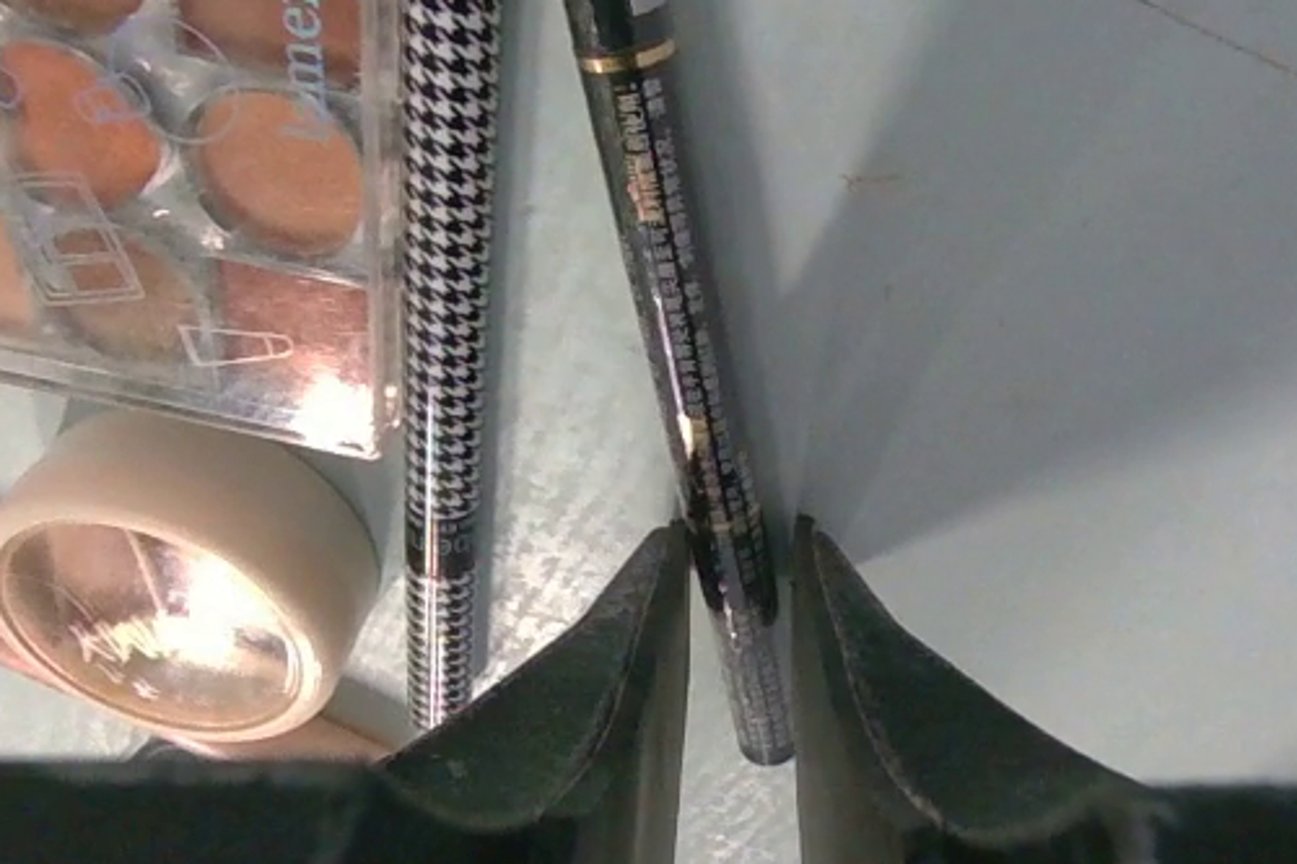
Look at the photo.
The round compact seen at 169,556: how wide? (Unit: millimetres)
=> I'd estimate 45 mm.
